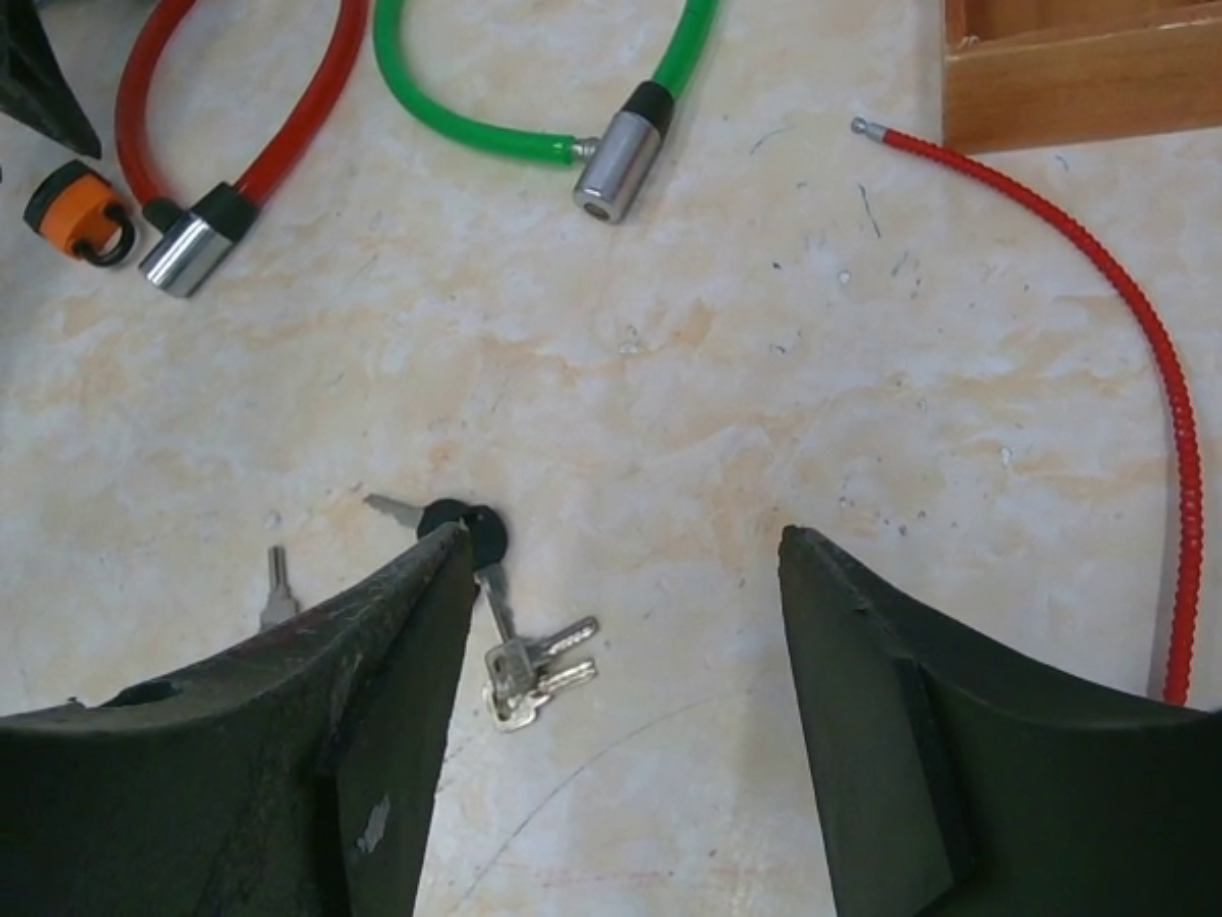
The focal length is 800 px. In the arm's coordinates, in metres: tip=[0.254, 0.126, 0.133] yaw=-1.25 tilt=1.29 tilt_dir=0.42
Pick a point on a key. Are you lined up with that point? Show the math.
Key: pixel (282, 600)
Going straight down, the gripper lands at: (762, 639)
Offset right in the picture ≈ -0.194 m
Offset up in the picture ≈ 0.024 m
Picture right, in the arm's axes = (cos(yaw), sin(yaw)) = (cos(-1.25), sin(-1.25)) = (0.315, -0.949)
Picture up, in the arm's axes = (-sin(yaw), cos(yaw)) = (0.949, 0.315)
Move = offset right * picture right + offset up * picture up = -0.194 * (0.315, -0.949) + 0.024 * (0.949, 0.315) = (-0.038, 0.192) m
Target = tip + move = (0.254, 0.126) + (-0.038, 0.192) = (0.216, 0.318) m
Distance to move = sqrt((-0.038)^2 + 0.192^2) = 0.196 m
Lined up (within 0.02 m)? 0.196 >= 0.02, so no
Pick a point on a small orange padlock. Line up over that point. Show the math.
Small orange padlock: pixel (74, 212)
Going straight down, the gripper lands at: (762, 639)
Offset right in the picture ≈ -0.355 m
Offset up in the picture ≈ 0.238 m
Picture right, in the arm's axes = (cos(yaw), sin(yaw)) = (cos(-1.25), sin(-1.25)) = (0.315, -0.949)
Picture up, in the arm's axes = (-sin(yaw), cos(yaw)) = (0.949, 0.315)
Move = offset right * picture right + offset up * picture up = -0.355 * (0.315, -0.949) + 0.238 * (0.949, 0.315) = (0.114, 0.412) m
Target = tip + move = (0.254, 0.126) + (0.114, 0.412) = (0.368, 0.538) m
Distance to move = sqrt(0.114^2 + 0.412^2) = 0.427 m
Lined up before the move (within 0.02 m)? 0.427 >= 0.02, so no
